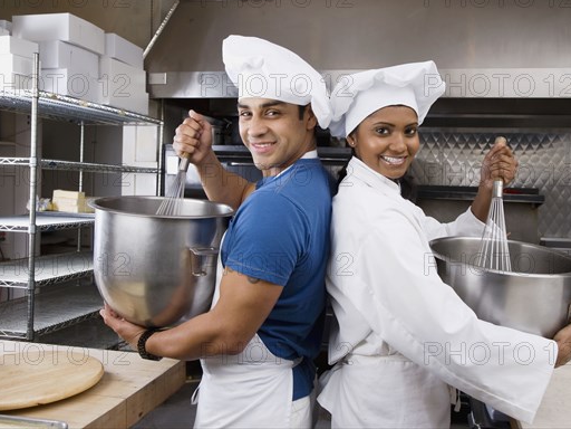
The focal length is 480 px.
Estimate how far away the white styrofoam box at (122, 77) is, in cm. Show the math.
Opposite edges: (99, 77), (146, 77)
Real size: about 26.5 cm
Size in pixels = 146 - 99 = 47 px
Distance from the camera = focal length * real size / size in pixels = 480 * 26.5 / 47 = 270.6 cm
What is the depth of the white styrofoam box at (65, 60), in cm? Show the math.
Opposite edges: (39, 53), (99, 62)
Real size: about 29.7 cm
Size in pixels = sqrt((99 - 39)^2 + (62 - 53)^2) = 61 px
Distance from the camera = focal length * real size / size in pixels = 480 * 29.7 / 61 = 233.7 cm
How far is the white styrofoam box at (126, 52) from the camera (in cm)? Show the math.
Opposite edges: (104, 42), (143, 57)
Real size: about 24.3 cm
Size in pixels = sqrt((143 - 104)^2 + (57 - 42)^2) = 42 px
Distance from the camera = focal length * real size / size in pixels = 480 * 24.3 / 42 = 277.7 cm
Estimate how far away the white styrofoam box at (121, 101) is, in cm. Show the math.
Opposite edges: (101, 103), (149, 103)
Real size: about 28.3 cm
Size in pixels = 149 - 101 = 48 px
Distance from the camera = focal length * real size / size in pixels = 480 * 28.3 / 48 = 283.0 cm
